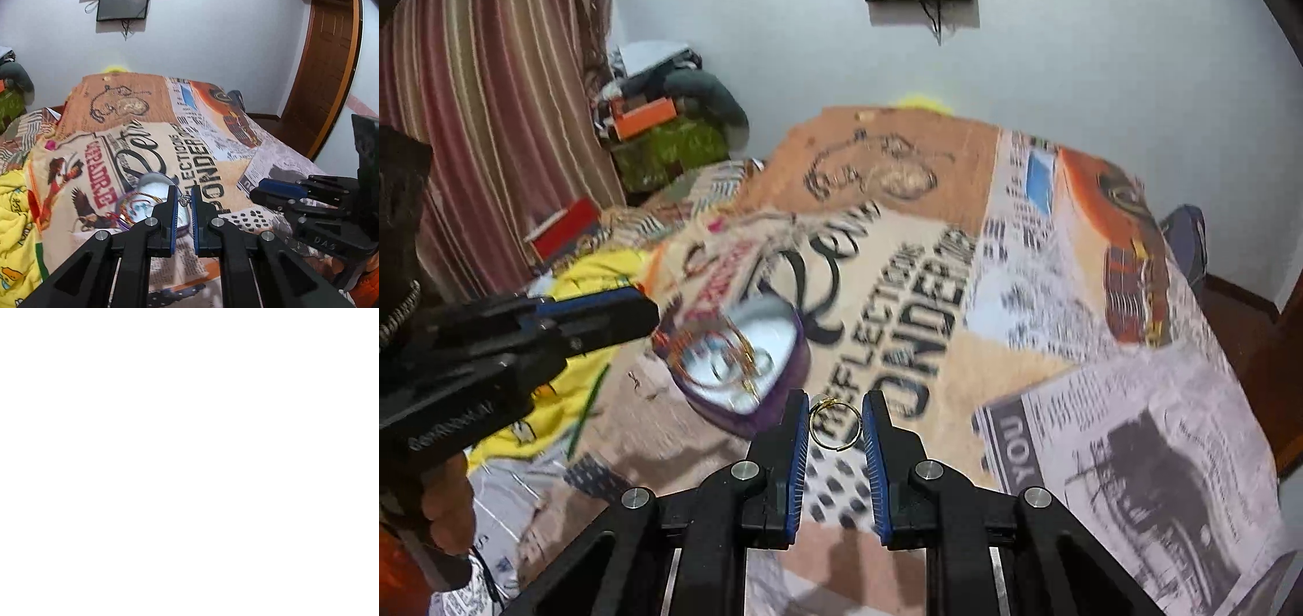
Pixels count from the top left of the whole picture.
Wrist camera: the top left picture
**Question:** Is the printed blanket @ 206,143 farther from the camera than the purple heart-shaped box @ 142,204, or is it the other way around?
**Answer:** The printed blanket.

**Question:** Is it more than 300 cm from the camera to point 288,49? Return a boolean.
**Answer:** False

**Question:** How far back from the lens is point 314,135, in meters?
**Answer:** Roughly 1.488 m.

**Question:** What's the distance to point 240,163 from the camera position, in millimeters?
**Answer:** Roughly 336 mm.

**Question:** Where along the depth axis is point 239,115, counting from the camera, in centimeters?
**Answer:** Roughly 68.0 cm.

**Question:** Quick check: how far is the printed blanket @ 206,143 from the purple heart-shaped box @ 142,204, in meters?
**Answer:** Roughly 0.210 m.

